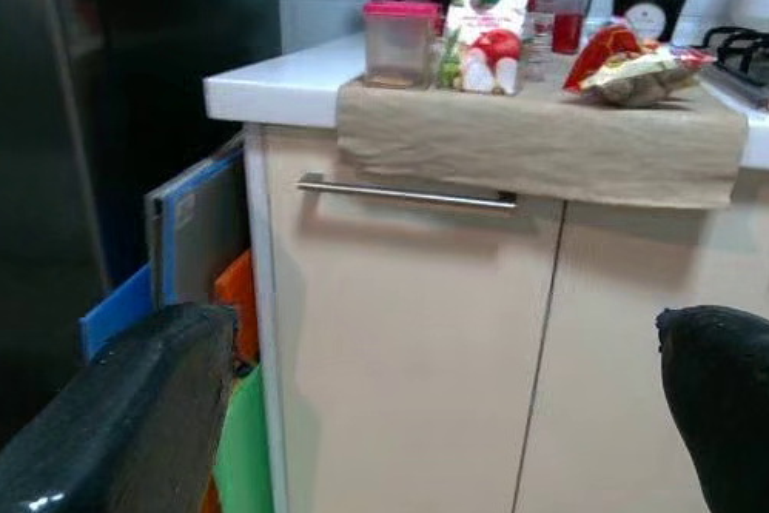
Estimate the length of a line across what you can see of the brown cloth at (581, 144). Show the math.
Real span ≈ 33.8 cm
Endpoints: (338, 144), (745, 144)
Apparent span = 745 - 338 = 407 px
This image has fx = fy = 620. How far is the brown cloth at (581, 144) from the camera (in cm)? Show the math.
Distance = focal length · real span / apparent span = 620 · 33.8 / 407 = 51.5 cm
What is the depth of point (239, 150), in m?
0.635
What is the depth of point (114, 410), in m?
0.065
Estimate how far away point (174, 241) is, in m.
0.540
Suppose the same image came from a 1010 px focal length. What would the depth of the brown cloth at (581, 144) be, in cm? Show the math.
Distance = focal length · real span / apparent span = 1010 · 33.8 / 407 = 83.9 cm
